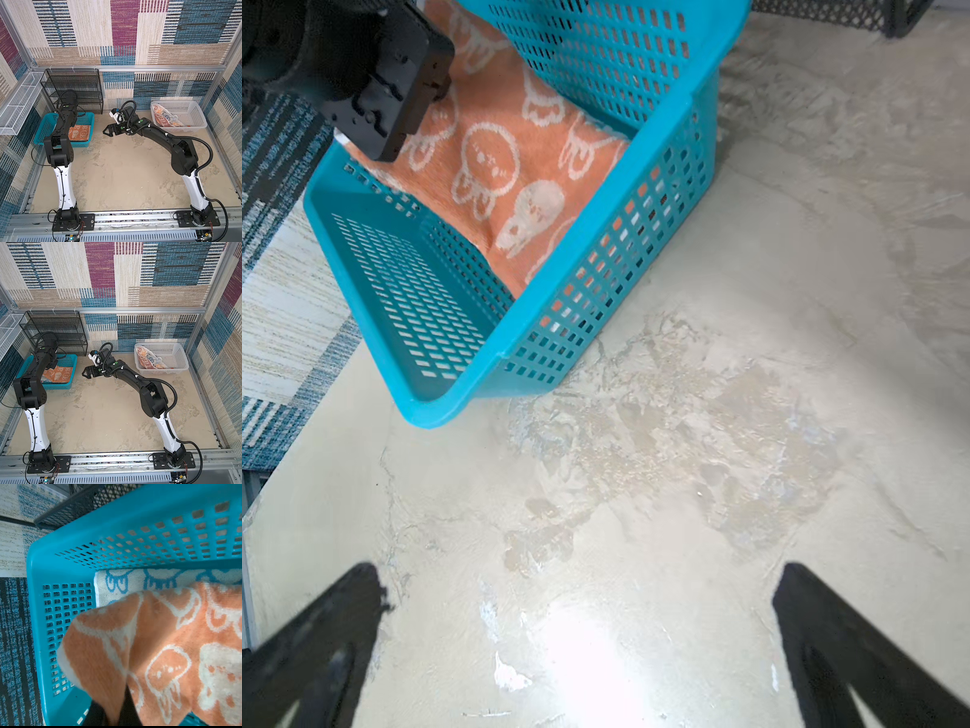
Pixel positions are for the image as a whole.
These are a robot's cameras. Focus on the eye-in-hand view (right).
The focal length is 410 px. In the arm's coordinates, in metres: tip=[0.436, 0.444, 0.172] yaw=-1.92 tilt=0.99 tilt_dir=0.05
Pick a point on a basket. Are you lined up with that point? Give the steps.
Basket: at (444, 315)
Where the gripper would land, going straight down: (723, 568)
Gap right in the image ≈ -0.184 m
Gap up in the image ≈ 0.171 m
Image right, in the arm's axes = (cos(yaw), sin(yaw)) = (cos(-1.92), sin(-1.92)) = (-0.342, -0.940)
Image up, in the arm's axes = (-sin(yaw), cos(yaw)) = (0.940, -0.342)
Move = gap right × image right + gap up × image up = -0.184 × (-0.342, -0.940) + 0.171 × (0.940, -0.342) = (0.224, 0.114) m
New position = tip + move = (0.436, 0.444) + (0.224, 0.114) = (0.660, 0.558) m
Distance to move = √(0.224² + 0.114²) = 0.251 m
Lined up (within 0.02 m)? 0.251 ≥ 0.02, so no
